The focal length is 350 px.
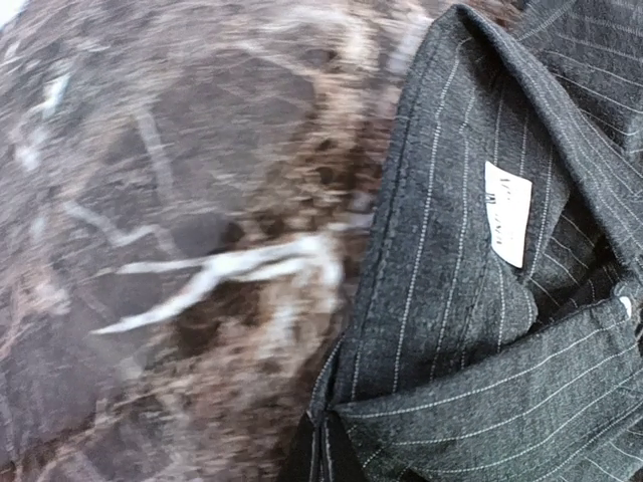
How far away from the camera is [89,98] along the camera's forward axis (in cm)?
10.6

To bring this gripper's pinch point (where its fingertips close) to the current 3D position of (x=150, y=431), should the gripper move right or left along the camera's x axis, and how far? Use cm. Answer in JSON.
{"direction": "left", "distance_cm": 5.5}

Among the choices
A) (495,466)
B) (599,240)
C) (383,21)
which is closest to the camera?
(495,466)

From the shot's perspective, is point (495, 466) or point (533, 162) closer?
point (495, 466)

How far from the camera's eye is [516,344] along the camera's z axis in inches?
3.26

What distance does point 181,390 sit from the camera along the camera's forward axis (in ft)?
0.311

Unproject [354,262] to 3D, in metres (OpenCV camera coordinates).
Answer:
(0.013, 0.006, 0.106)

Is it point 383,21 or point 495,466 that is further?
point 383,21

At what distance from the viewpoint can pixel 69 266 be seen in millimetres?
97

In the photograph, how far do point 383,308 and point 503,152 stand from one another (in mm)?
70

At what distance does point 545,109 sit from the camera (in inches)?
3.71

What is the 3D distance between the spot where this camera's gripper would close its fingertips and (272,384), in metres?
0.019

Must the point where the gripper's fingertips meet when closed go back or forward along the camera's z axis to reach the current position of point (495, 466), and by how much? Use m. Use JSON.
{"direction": "back", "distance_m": 0.019}

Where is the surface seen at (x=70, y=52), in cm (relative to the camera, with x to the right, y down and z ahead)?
(-10.6, -8.3, 10.9)

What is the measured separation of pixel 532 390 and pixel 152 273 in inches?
4.71

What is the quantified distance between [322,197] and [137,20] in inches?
4.45

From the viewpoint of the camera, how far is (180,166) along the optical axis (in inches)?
4.15

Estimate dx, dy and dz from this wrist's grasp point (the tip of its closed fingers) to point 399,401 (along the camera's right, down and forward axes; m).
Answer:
(0.020, -0.012, -0.010)

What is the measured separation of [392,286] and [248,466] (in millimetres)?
73

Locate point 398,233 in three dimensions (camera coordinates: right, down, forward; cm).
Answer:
(2.4, -0.3, 9.6)

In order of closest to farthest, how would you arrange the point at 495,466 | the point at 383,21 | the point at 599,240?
the point at 495,466
the point at 599,240
the point at 383,21

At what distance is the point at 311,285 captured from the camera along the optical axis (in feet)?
0.339

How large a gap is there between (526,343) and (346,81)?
10.5 centimetres

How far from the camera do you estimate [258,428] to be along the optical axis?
95 millimetres

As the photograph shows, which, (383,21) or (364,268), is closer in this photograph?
(364,268)

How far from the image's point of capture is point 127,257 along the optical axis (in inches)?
3.92

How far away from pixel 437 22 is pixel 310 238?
0.092m
